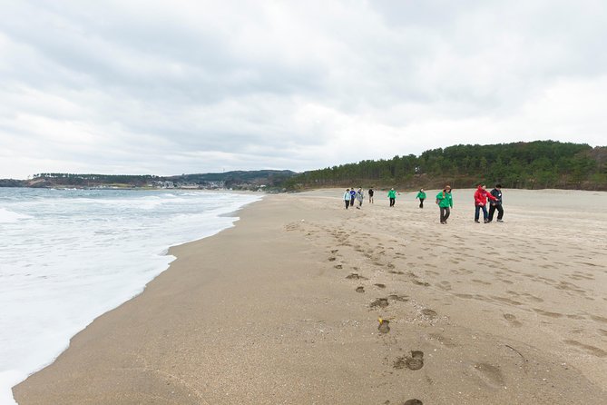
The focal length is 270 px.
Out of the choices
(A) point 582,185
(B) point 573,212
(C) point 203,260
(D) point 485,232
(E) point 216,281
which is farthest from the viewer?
(A) point 582,185

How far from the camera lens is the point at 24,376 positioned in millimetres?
2924

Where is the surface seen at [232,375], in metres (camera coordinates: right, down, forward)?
(-0.67, 1.63, 2.58)

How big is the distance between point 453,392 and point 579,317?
98.6 inches

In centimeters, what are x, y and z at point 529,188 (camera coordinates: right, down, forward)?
(4673, -291, 5653)

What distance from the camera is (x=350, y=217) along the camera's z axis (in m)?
15.6

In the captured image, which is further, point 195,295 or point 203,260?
point 203,260

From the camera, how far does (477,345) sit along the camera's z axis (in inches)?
113

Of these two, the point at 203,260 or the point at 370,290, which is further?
the point at 203,260

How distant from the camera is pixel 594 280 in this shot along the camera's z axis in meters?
4.68

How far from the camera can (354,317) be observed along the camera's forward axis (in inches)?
142

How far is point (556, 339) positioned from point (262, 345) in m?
3.18

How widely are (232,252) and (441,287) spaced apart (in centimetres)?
536

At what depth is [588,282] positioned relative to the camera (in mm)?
4559

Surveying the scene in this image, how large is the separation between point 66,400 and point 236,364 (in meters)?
1.53

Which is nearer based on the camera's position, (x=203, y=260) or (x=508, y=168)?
(x=203, y=260)

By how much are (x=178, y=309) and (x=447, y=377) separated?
146 inches

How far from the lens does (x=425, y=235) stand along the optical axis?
9070 mm

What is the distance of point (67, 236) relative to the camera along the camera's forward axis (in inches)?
425

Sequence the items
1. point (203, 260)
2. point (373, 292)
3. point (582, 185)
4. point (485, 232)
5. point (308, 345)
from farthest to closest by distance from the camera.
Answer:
point (582, 185), point (485, 232), point (203, 260), point (373, 292), point (308, 345)

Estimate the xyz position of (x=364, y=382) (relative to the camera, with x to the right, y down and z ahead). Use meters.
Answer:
(0.54, 1.59, 2.41)

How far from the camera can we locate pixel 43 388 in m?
2.71

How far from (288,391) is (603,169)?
7202 cm
